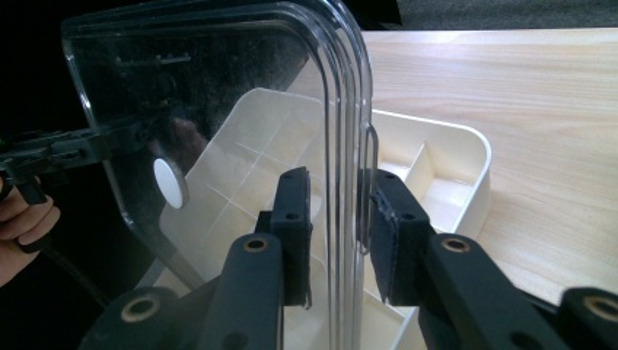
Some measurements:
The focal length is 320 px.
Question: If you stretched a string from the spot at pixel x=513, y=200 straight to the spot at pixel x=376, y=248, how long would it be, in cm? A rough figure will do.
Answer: 22 centimetres

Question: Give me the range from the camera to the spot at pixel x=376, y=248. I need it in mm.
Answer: 88 millimetres

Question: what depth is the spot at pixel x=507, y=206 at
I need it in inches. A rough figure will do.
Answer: 10 inches

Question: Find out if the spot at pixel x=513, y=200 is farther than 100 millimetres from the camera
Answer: yes

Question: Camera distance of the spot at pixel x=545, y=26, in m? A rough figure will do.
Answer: 1.04 metres

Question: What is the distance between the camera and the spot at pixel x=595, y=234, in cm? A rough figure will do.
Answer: 21 centimetres

